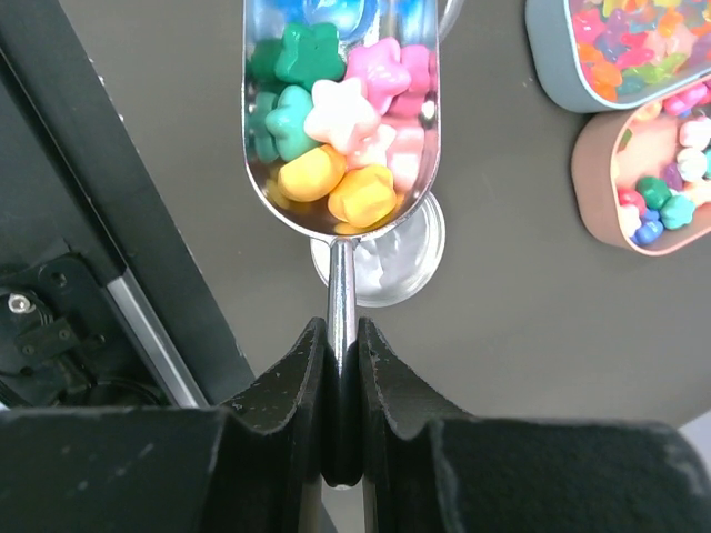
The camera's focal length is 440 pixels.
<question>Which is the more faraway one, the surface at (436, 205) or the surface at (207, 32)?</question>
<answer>the surface at (436, 205)</answer>
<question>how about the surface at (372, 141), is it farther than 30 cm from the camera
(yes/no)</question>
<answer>no</answer>
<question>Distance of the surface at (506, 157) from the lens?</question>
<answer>28.9 cm</answer>
